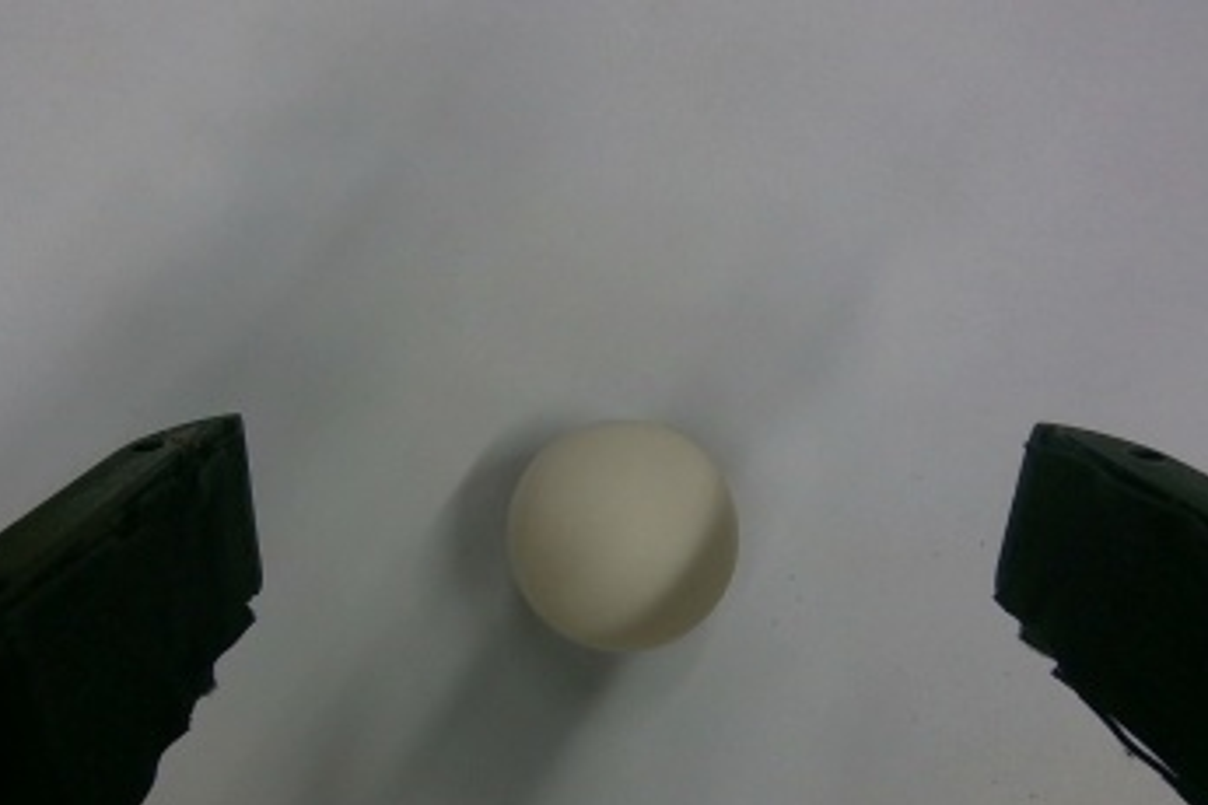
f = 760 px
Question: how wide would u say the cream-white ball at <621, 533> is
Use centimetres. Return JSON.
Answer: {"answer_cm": 3.7}

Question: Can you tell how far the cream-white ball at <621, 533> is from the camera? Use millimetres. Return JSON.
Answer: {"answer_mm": 116}

